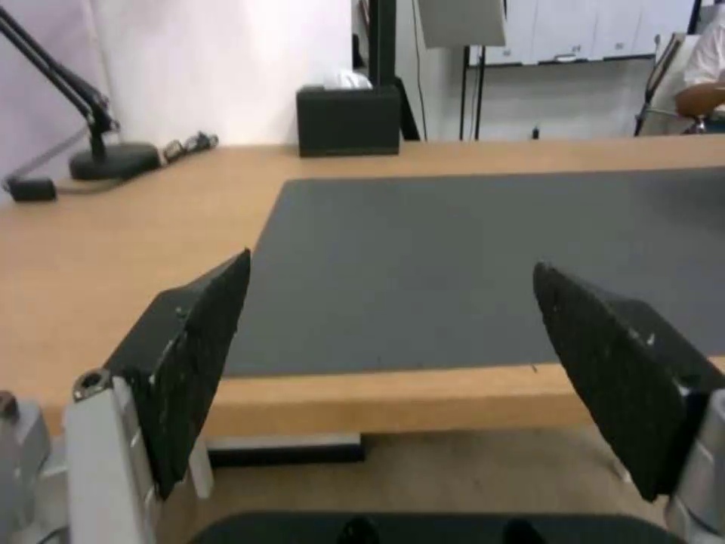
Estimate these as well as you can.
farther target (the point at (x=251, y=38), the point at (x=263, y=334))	point at (x=251, y=38)
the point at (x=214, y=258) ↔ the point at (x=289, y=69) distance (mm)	513
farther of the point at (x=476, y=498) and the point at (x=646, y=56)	point at (x=646, y=56)
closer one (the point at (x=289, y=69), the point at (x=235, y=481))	point at (x=289, y=69)
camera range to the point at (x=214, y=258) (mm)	401
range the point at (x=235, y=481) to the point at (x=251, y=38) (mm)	941
